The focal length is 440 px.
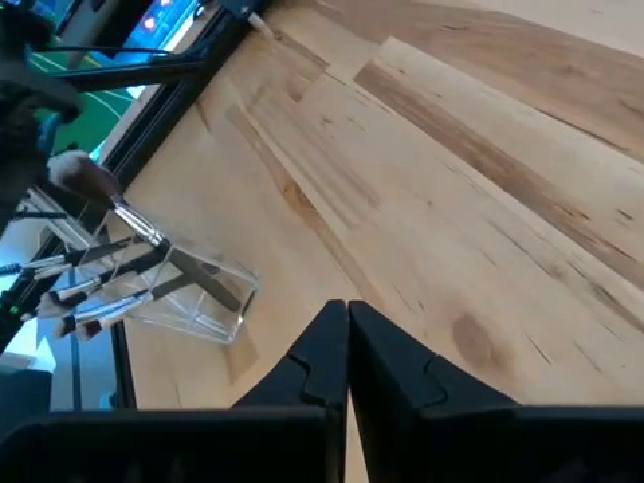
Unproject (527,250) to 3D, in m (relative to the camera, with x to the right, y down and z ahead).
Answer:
(0.099, 0.004, 0.212)

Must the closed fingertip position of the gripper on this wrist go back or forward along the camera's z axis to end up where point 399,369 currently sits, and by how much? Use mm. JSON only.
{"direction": "back", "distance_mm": 40}

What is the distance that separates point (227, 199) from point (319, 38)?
17.2 cm

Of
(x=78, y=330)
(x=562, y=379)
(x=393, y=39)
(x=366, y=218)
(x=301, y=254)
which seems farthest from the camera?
(x=393, y=39)

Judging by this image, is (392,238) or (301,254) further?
(301,254)

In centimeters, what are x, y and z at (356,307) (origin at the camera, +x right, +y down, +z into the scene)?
(0.8, 1.5, 10.0)

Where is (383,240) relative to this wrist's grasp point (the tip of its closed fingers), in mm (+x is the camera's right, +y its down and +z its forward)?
(29, -19, 158)

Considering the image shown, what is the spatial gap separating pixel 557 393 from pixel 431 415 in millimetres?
156

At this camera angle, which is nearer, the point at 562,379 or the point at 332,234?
the point at 562,379

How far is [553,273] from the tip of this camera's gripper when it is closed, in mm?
134

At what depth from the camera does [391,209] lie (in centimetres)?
27.3

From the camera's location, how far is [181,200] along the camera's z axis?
1.468 ft

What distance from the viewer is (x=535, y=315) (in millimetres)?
198

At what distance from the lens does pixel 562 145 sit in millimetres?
220

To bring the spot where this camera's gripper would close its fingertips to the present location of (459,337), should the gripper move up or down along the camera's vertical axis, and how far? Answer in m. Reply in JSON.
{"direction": "down", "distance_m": 0.029}

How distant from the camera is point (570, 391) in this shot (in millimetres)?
179

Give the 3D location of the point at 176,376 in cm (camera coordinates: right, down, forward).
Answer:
(-11.6, 10.8, 34.2)

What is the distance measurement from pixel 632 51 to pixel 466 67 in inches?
3.52

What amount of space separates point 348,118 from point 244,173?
113mm

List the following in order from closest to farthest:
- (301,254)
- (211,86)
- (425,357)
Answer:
(425,357)
(301,254)
(211,86)

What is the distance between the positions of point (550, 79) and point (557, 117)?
0.026 meters

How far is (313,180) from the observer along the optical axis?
32.9 cm

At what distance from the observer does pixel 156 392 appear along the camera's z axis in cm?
35.1

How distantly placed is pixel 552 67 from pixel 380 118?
110 millimetres

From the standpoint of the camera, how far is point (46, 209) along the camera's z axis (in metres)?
0.487

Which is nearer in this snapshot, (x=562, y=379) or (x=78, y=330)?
(x=562, y=379)

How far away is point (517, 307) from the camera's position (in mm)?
204
